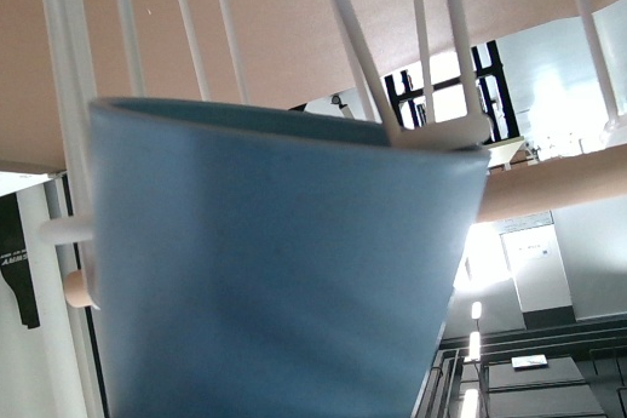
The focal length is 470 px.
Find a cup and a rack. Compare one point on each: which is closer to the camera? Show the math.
Cup: pixel (270, 316), depth: about 8.1 cm
Rack: pixel (67, 99), depth: about 16.0 cm
Compare the depths: 8.1 < 16.0
Answer: cup
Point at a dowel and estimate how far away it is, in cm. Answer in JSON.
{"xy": [586, 179], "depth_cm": 11.9}
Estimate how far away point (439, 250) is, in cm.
8.5
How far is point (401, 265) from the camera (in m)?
0.083
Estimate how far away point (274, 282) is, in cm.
7.9
